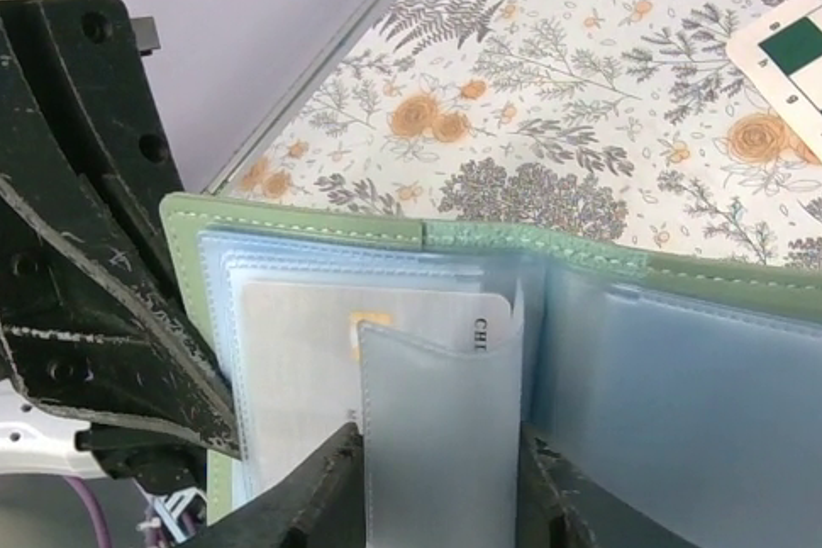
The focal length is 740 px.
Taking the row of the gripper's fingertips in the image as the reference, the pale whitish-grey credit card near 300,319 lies above it.
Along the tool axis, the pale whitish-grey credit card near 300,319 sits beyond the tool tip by 14 millimeters.
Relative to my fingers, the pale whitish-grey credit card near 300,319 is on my left.
